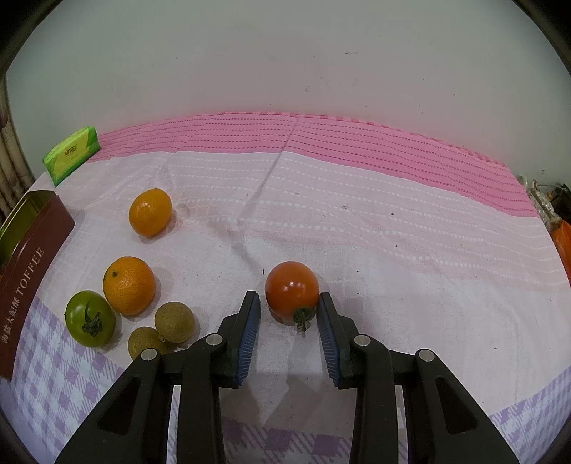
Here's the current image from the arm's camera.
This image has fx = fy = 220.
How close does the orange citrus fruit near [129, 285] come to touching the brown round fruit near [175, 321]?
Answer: Around 1.9 cm.
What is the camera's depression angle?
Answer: Around 48 degrees.
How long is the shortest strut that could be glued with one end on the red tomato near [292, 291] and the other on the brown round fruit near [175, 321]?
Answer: Around 4.1 cm.
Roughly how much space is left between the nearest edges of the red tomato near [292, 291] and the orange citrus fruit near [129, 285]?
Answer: Around 7.3 cm.
